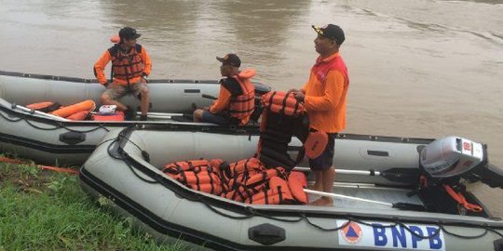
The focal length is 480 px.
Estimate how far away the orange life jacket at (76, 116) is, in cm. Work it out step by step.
Edge pixels: (65, 118), (88, 115)
Physical size ≈ 22.9 cm
Size in pixels = sqrt((88 - 65)^2 + (118 - 115)^2) = 23 px
Depth = focal length * physical size / size in pixels = 480 * 22.9 / 23 = 477.9 cm
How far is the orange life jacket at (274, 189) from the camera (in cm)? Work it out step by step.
Edge pixels: (251, 202), (292, 191)
Physical size ≈ 30.0 cm
Size in pixels = sqrt((292 - 251)^2 + (202 - 191)^2) = 42 px
Depth = focal length * physical size / size in pixels = 480 * 30.0 / 42 = 342.9 cm
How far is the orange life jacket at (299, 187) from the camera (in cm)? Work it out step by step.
Edge pixels: (298, 171), (299, 201)
Physical size ≈ 22.6 cm
Size in pixels = sqrt((299 - 298)^2 + (201 - 171)^2) = 30 px
Depth = focal length * physical size / size in pixels = 480 * 22.6 / 30 = 361.6 cm
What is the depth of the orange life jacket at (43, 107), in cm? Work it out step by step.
Edge pixels: (26, 106), (61, 106)
Physical size ≈ 36.0 cm
Size in pixels = 61 - 26 = 35 px
Depth = focal length * physical size / size in pixels = 480 * 36.0 / 35 = 493.7 cm
